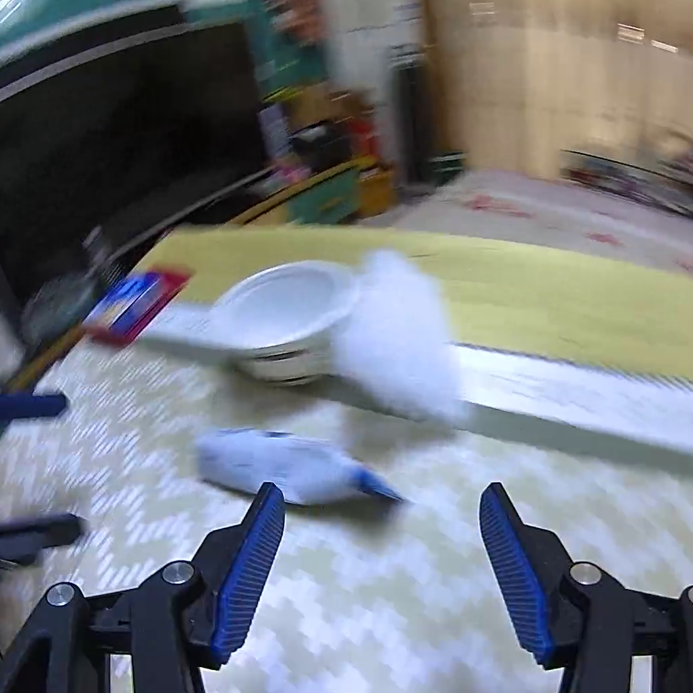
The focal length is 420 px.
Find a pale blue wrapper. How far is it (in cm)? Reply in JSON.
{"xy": [283, 468], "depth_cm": 20.6}
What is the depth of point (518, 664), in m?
0.14
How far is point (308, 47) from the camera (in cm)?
177.7
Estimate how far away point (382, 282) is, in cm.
24.8
